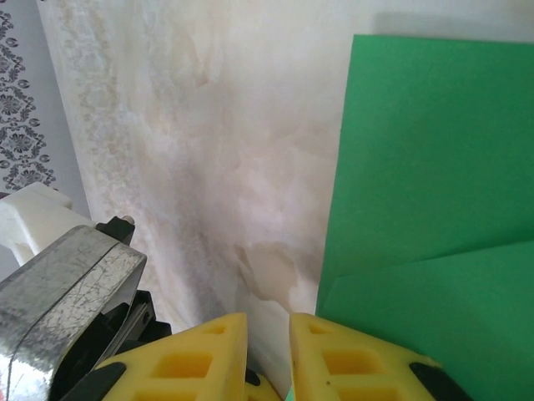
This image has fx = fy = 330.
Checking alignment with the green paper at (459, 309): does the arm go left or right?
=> Hmm, right.
